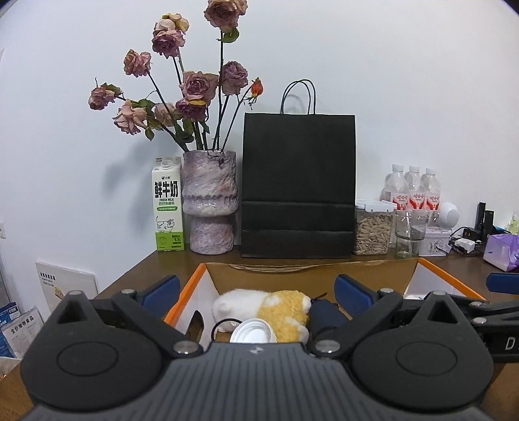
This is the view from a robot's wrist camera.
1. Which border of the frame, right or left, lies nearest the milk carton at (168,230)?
Left
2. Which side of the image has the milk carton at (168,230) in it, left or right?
Left
